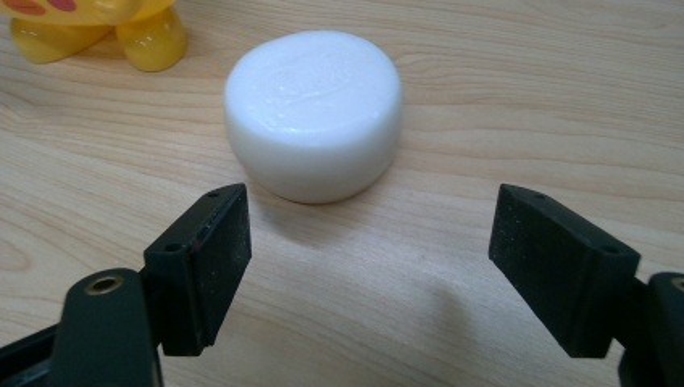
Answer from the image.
* **white round puck position in the image:** column 315, row 124
* **the surface at column 197, row 99/the surface at column 462, row 281 closer to camera:** the surface at column 462, row 281
